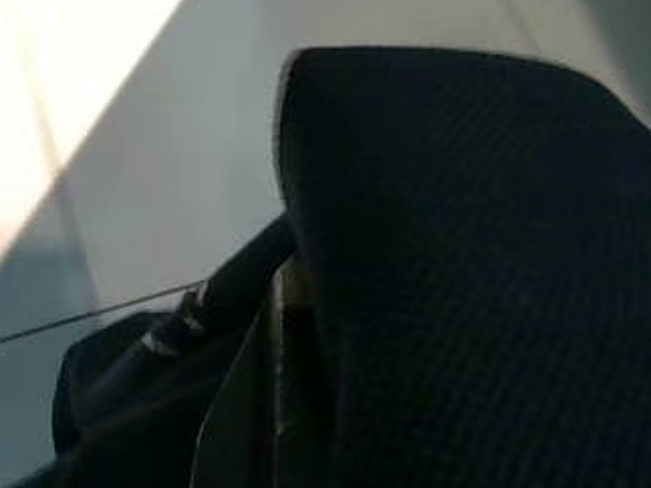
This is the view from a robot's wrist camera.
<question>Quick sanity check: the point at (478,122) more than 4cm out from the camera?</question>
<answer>Yep.</answer>
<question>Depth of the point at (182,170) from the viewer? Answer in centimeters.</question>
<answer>84cm.</answer>
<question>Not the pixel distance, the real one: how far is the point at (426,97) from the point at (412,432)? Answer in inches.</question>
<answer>2in.</answer>
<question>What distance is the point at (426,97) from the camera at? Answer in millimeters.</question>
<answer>102mm.</answer>
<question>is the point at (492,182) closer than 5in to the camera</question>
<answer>Yep.</answer>
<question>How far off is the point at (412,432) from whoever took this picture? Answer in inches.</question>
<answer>3in.</answer>
